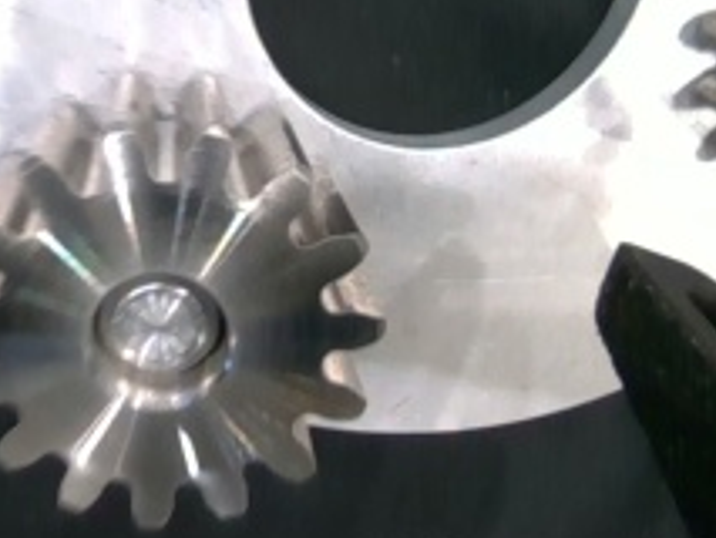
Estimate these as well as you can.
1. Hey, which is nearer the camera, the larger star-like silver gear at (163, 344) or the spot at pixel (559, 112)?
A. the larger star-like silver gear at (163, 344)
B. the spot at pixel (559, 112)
A
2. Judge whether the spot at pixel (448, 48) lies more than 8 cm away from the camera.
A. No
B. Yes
B
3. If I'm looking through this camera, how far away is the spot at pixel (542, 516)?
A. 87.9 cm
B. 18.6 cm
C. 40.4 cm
B
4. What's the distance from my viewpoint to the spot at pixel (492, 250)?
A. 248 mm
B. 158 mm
B
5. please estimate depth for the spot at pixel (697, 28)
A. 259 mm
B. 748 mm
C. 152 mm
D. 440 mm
C
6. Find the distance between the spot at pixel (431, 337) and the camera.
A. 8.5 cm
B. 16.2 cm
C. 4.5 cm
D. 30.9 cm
B
